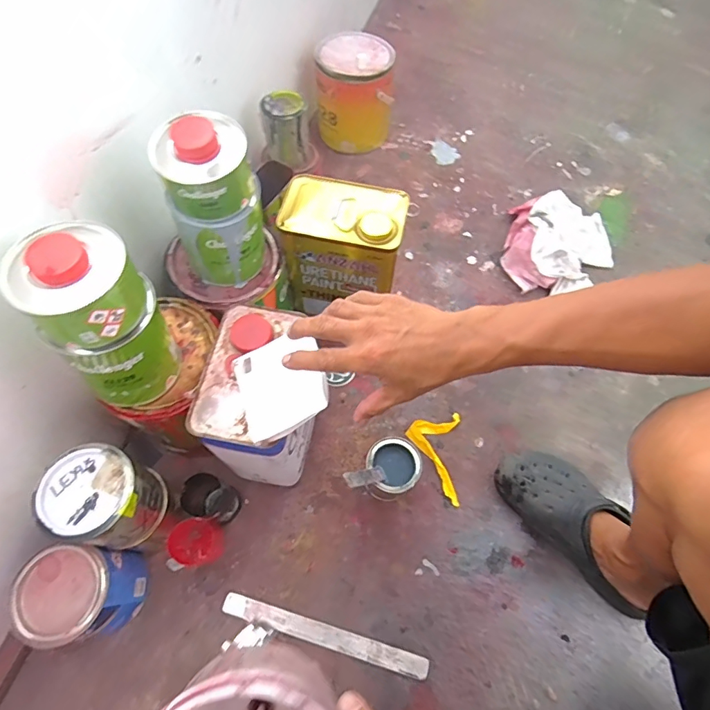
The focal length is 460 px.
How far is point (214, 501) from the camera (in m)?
0.600
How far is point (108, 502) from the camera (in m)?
0.488
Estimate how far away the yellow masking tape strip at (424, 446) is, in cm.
72.3
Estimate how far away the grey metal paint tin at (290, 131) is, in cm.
77.6
